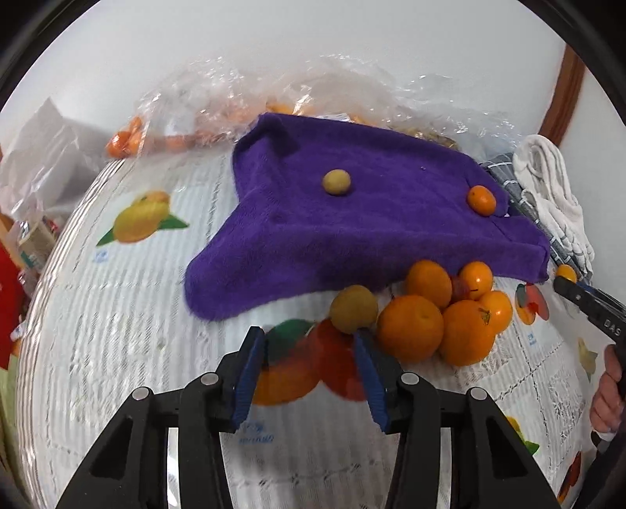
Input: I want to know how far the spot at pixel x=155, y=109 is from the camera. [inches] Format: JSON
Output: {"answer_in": 7.7}
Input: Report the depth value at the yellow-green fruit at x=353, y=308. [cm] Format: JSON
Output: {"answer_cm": 12.4}
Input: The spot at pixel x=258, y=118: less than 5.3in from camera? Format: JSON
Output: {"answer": false}
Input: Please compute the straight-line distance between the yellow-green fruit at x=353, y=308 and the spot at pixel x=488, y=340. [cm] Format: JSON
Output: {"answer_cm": 8.7}
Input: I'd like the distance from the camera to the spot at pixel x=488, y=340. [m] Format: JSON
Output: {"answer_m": 0.109}
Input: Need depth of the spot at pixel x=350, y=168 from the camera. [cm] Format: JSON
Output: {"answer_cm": 24.6}
